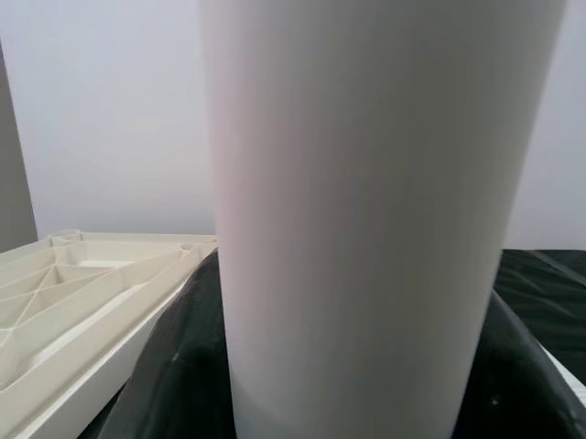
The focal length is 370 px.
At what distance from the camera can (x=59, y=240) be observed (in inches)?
25.54

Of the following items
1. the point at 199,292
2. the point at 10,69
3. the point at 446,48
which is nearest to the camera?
the point at 446,48

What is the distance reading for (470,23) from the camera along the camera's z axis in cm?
4.3

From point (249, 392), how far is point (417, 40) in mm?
57

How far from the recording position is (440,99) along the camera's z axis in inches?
1.81

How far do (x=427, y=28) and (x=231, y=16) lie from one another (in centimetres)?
2.5

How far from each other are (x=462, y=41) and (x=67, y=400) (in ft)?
1.047

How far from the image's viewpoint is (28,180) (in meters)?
0.736

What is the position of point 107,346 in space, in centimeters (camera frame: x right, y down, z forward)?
(-17.0, 12.0, 33.5)

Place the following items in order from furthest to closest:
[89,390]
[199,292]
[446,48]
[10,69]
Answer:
[10,69] → [89,390] → [199,292] → [446,48]

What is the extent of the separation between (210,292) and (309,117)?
37 mm

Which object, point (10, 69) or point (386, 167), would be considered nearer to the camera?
point (386, 167)

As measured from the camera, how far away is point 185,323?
0.061 meters

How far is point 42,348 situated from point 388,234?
41.8cm

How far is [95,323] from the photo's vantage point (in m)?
0.341

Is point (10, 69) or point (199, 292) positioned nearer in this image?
point (199, 292)

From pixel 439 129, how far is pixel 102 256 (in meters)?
0.673

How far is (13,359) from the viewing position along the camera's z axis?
33.0cm

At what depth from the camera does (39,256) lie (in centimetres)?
59.2

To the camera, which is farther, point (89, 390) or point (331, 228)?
point (89, 390)

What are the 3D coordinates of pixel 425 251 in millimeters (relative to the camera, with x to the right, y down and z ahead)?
(19, 5, 54)

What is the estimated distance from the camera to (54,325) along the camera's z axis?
1.268 feet

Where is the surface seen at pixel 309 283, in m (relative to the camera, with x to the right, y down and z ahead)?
(0.002, 0.010, 0.056)
